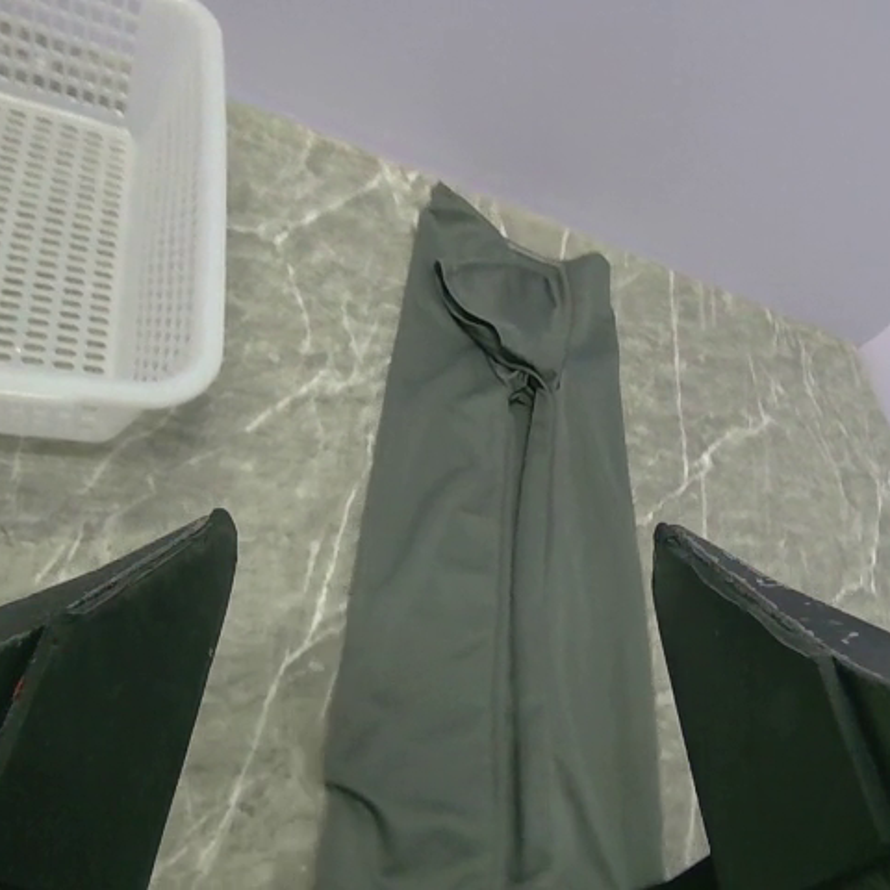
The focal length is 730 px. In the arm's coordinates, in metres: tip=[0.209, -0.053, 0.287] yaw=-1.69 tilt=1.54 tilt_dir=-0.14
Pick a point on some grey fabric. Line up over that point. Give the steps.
Grey fabric: pixel (492, 751)
Spot straight below the gripper: (179, 793)
Gap right in the image ≈ 0.170 m
Gap up in the image ≈ 0.043 m
Image right, in the arm's axes = (cos(yaw), sin(yaw)) = (cos(-1.69), sin(-1.69)) = (-0.119, -0.993)
Image up, in the arm's axes = (-sin(yaw), cos(yaw)) = (0.993, -0.119)
Move = gap right * image right + gap up * image up = 0.170 * (-0.119, -0.993) + 0.043 * (0.993, -0.119) = (0.022, -0.174) m
Target = tip + move = (0.209, -0.053) + (0.022, -0.174) = (0.231, -0.227) m
Distance to move = sqrt(0.022^2 + (-0.174)^2) = 0.175 m
Lined up already (within 0.02 m)? 0.175 >= 0.02, so no
